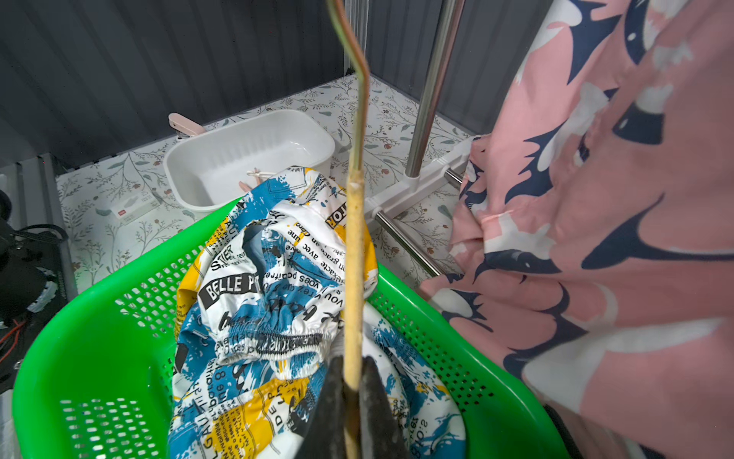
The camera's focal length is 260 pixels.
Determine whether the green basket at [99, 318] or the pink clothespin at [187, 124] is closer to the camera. green basket
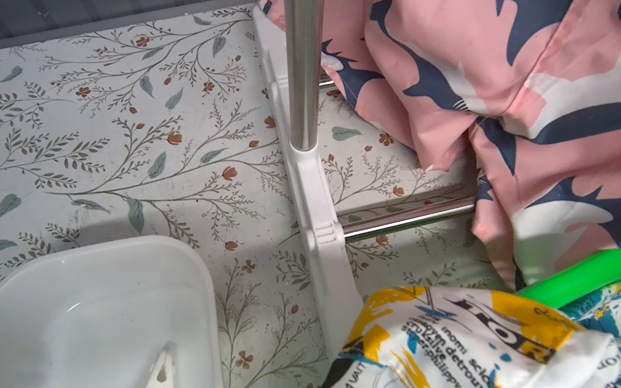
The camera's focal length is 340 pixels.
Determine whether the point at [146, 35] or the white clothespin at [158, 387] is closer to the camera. white clothespin at [158, 387]
